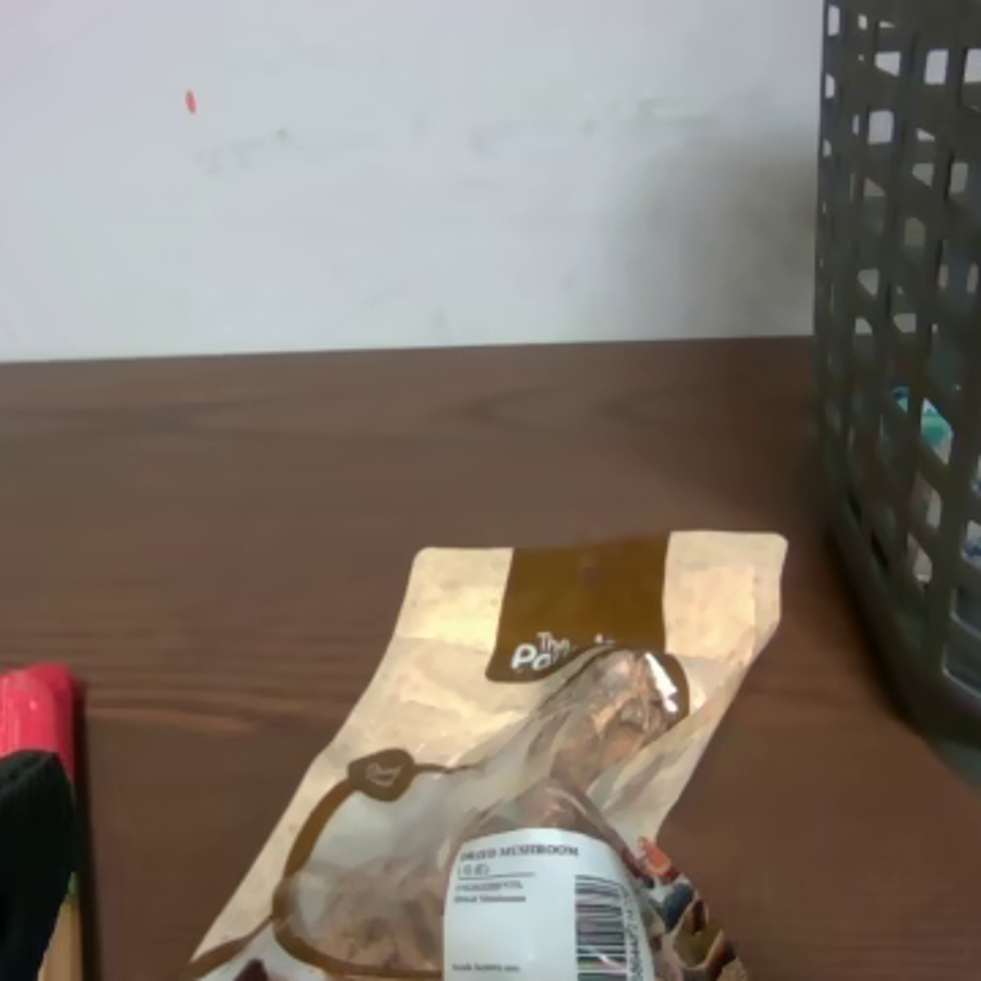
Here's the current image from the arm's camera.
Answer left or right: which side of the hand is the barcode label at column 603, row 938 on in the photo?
right
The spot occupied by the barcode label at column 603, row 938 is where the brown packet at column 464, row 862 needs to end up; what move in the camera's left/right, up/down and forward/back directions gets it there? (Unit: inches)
1.3 to the right, 0.4 down and 0.8 back
